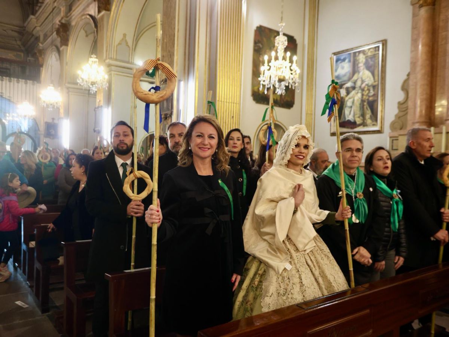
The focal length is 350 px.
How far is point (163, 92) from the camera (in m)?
1.917
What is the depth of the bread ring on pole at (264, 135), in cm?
385.1
